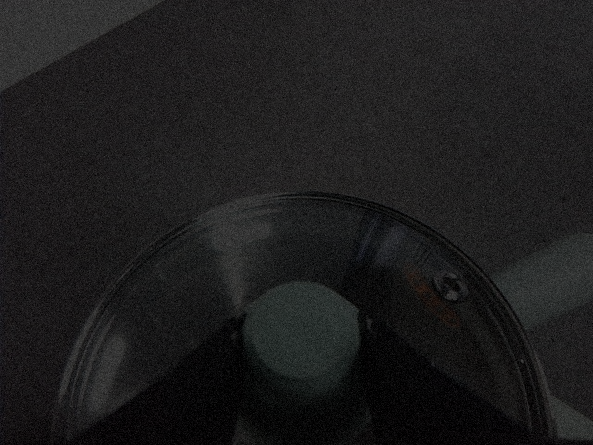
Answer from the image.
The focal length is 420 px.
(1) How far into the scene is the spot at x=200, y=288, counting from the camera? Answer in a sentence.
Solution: From where the picture was taken, the spot at x=200, y=288 is about 17.0 centimetres away.
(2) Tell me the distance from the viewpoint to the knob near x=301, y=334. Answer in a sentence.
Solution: The knob near x=301, y=334 sits 10.6 centimetres from the camera.
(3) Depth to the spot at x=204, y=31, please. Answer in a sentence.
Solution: The depth of the spot at x=204, y=31 is 51.5 centimetres.
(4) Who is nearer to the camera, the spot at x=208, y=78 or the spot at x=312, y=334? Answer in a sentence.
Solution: Comparing how far the spot at x=208, y=78 and the spot at x=312, y=334 are from the camera, the nearer is the spot at x=312, y=334.
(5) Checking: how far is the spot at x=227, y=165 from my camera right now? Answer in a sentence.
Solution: The spot at x=227, y=165 sits 38.9 centimetres from the camera.
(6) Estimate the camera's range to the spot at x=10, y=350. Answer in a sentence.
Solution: The range from the camera to the spot at x=10, y=350 is 29.1 centimetres.
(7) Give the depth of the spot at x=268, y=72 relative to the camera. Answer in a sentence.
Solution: The range from the camera to the spot at x=268, y=72 is 46.6 centimetres.
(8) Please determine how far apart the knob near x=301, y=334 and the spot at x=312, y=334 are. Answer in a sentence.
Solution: distance from the knob near x=301, y=334 to the spot at x=312, y=334 is roughly 0.3 centimetres
